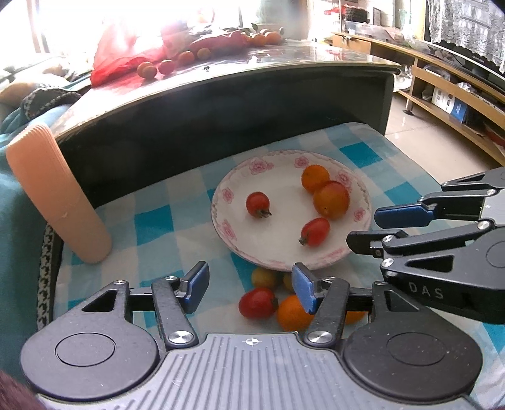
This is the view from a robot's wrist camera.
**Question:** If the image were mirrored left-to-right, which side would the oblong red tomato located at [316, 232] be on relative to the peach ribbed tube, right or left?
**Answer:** left

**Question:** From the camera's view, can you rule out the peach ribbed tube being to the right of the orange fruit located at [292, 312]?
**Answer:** yes

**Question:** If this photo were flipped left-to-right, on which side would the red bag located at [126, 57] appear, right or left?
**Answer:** right

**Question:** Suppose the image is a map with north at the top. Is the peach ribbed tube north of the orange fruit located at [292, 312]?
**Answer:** yes

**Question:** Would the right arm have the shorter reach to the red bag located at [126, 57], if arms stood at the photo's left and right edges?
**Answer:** no

